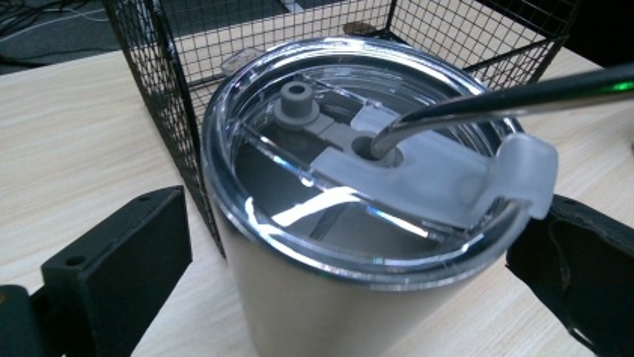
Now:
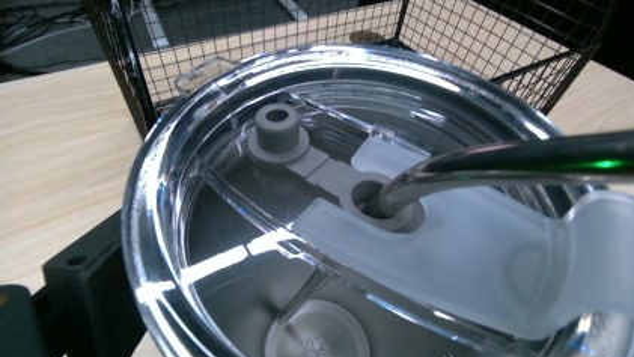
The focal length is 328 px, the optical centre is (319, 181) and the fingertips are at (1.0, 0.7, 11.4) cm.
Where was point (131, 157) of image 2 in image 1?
[144, 140]
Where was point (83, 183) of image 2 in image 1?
[101, 164]
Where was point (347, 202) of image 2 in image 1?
[348, 150]
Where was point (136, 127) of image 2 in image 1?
[148, 112]
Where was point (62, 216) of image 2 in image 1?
[84, 193]
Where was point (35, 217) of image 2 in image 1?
[60, 194]
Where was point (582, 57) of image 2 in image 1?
[553, 47]
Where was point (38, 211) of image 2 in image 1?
[62, 189]
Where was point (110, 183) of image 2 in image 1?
[126, 163]
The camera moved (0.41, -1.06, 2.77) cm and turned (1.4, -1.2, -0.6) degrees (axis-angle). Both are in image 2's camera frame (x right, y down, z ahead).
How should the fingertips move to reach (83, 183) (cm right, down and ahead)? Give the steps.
Same point in image 1: (101, 164)
Lens distortion: small
Without the rotation = (101, 164) rotated by (-1.4, 1.2, 0.6) degrees = (111, 170)
Disparity in x = 111 - 83 = 28 px
Pixels from centre = 111 - 319 = -208 px
Depth = (focal length * move right - pixels from centre * move ahead) / disparity = (328 * 0.41 - (-208) * 2.77) / 28 = (134.48 - (-576.16)) / 28 = 710.64 / 28 = 25.4 cm
Right of the camera: about -18.5 cm
Down from the camera: about 0.2 cm
Offset = (right, down, depth) - fingertips = (-18.5, 0.2, 25.4) - (1.0, 0.7, 11.4) = (-19.5, -0.5, 14.0) cm
Between the fingers? no
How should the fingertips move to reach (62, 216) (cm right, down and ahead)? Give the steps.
Same point in image 1: (84, 193)
Lens distortion: small
Without the rotation = (84, 193) rotated by (-1.4, 1.2, 0.6) degrees = (94, 198)
Disparity in x = 94 - 62 = 32 px
Pixels from centre = 94 - 319 = -225 px
Depth = (focal length * move right - pixels from centre * move ahead) / disparity = (328 * 0.41 - (-225) * 2.77) / 32 = (134.48 - (-623.25)) / 32 = 757.73 / 32 = 23.7 cm
Right of the camera: about -18.8 cm
Down from the camera: about 2.6 cm
Offset = (right, down, depth) - fingertips = (-18.8, 2.6, 23.7) - (1.0, 0.7, 11.4) = (-19.8, 1.9, 12.3) cm
Between the fingers? no
